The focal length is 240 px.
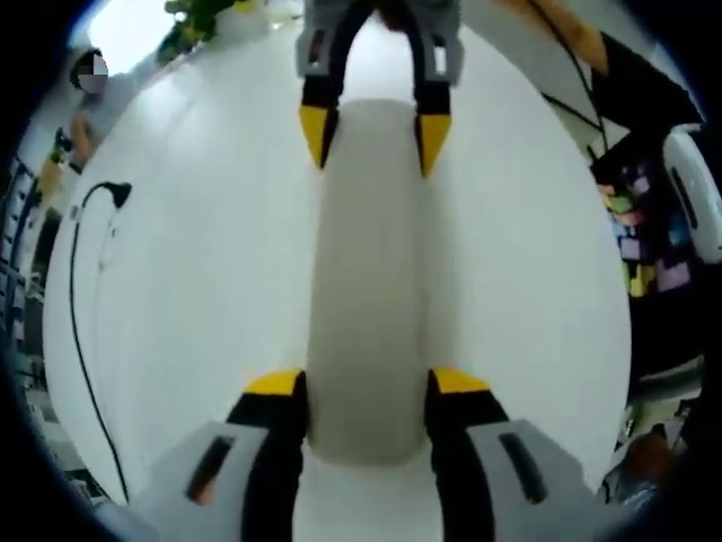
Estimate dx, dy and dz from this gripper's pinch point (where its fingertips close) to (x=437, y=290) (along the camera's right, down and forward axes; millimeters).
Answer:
(44, -37, 9)

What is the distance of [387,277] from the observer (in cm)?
10.6

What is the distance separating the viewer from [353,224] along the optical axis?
11.5 cm

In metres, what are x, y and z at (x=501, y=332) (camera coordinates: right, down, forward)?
(0.083, 0.040, 0.124)

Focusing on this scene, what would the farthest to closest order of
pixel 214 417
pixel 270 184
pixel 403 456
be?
pixel 270 184
pixel 214 417
pixel 403 456

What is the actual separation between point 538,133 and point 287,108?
0.28 m

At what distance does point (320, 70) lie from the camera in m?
0.11

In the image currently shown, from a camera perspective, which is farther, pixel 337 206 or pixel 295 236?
pixel 295 236

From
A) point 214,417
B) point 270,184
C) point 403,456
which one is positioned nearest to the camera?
point 403,456

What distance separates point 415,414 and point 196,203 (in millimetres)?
216

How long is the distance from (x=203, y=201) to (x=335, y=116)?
127 mm

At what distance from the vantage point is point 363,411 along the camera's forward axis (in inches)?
3.41

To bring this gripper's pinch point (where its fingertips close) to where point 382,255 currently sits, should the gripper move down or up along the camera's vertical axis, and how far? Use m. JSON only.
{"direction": "up", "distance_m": 0.056}

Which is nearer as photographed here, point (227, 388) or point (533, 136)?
point (227, 388)

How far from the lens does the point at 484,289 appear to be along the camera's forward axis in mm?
133

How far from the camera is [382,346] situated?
0.316ft

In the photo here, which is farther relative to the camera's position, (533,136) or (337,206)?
(533,136)

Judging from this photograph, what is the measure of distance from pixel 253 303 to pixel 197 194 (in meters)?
0.12

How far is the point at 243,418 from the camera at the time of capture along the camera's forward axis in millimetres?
60

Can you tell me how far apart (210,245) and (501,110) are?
321mm

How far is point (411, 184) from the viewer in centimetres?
12.6

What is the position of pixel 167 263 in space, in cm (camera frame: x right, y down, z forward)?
(-16.2, -0.3, 14.2)

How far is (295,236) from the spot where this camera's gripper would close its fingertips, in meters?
0.09

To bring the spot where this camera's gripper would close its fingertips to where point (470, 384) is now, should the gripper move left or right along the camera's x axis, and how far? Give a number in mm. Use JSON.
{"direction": "right", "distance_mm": 46}

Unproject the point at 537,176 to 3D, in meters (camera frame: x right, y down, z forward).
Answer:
(0.157, -0.083, 0.163)

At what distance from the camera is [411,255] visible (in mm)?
111

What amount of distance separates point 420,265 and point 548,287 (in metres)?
0.11
